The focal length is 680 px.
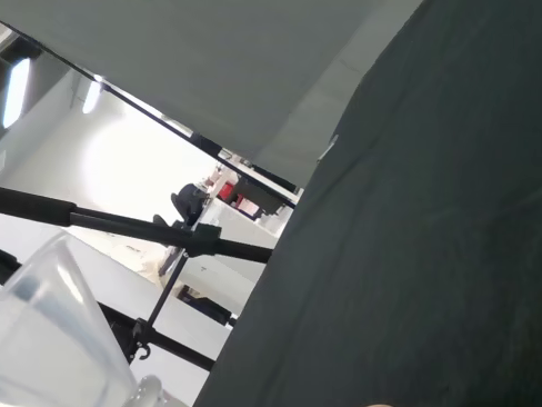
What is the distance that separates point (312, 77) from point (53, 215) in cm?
108.0

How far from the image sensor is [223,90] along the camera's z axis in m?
1.895

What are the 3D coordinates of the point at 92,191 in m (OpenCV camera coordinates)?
(-1.346, -0.088, 5.193)

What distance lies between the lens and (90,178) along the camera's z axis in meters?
5.204

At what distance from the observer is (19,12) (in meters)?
2.041

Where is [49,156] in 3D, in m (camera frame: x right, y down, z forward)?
(-1.667, -0.357, 5.197)

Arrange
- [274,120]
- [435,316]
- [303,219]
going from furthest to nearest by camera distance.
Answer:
1. [274,120]
2. [303,219]
3. [435,316]

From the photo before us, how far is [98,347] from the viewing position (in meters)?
0.166

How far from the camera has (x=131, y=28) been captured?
188.7 cm

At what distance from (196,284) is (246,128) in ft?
2.153

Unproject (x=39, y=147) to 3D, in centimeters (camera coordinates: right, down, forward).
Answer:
(-174.4, -42.4, 520.9)

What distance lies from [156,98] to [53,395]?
1.926 meters

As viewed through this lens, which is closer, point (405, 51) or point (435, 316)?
point (435, 316)

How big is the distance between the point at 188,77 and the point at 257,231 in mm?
940

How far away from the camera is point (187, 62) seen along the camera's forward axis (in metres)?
1.882

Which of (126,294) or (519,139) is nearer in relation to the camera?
(519,139)

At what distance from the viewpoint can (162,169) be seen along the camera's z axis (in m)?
5.208

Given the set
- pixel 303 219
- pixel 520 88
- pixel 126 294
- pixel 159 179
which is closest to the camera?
pixel 520 88

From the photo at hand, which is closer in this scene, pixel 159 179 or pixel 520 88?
pixel 520 88

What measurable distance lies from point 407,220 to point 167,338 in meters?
0.643

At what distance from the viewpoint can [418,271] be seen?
1.037 feet

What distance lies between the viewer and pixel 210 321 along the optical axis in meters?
2.313

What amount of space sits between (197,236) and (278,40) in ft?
3.442
